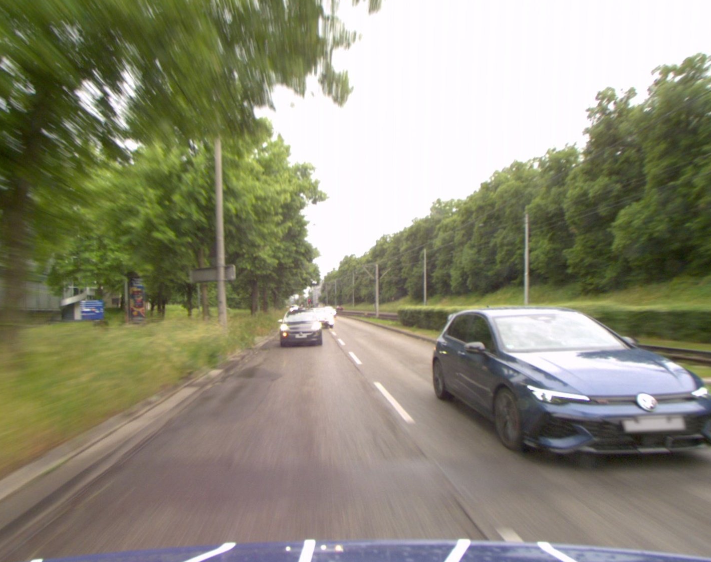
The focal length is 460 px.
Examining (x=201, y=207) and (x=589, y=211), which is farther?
(x=589, y=211)

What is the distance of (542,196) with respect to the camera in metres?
50.6

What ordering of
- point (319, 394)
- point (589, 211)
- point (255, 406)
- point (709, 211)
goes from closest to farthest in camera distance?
1. point (255, 406)
2. point (319, 394)
3. point (709, 211)
4. point (589, 211)

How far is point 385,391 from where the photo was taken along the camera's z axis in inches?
323

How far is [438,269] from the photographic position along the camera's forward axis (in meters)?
77.8

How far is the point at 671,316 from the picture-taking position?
51.3ft

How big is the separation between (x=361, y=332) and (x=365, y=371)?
1267 cm

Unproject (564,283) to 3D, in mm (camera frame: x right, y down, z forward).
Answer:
(21326, 414, 49927)

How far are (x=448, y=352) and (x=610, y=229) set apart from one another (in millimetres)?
43064

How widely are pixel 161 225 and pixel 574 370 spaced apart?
42.4 feet

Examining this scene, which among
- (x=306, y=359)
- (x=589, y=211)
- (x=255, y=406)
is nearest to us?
(x=255, y=406)

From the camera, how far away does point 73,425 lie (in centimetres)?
450

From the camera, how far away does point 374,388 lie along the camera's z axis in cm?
856

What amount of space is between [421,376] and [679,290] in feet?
110

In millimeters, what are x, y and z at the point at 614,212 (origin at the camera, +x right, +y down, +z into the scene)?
(22410, -5799, 43213)

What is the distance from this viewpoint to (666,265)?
125 feet

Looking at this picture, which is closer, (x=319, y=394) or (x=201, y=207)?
(x=319, y=394)

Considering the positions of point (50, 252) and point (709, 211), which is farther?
point (709, 211)

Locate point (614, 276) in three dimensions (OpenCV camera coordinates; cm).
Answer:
(2153, -20, 4110)

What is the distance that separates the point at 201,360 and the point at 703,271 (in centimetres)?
3844

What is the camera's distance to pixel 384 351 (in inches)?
580

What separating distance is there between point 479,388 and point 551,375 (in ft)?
2.64

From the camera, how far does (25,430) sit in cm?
341
